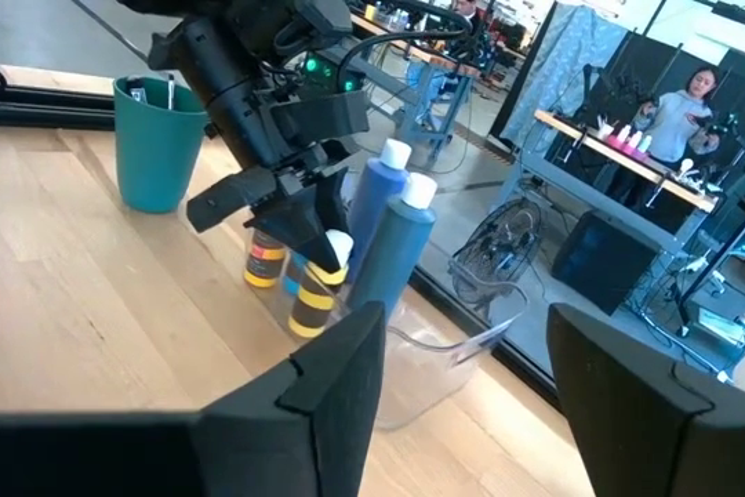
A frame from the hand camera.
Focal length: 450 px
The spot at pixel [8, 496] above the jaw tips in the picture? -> no
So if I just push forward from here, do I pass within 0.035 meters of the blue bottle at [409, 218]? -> no
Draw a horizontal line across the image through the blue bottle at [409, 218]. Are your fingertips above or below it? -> below
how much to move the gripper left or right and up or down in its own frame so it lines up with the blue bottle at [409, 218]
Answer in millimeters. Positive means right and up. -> -29, -59
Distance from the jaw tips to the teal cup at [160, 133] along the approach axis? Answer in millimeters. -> 341
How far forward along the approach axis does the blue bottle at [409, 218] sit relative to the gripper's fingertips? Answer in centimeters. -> 27
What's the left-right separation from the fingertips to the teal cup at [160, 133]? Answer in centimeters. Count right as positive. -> -27
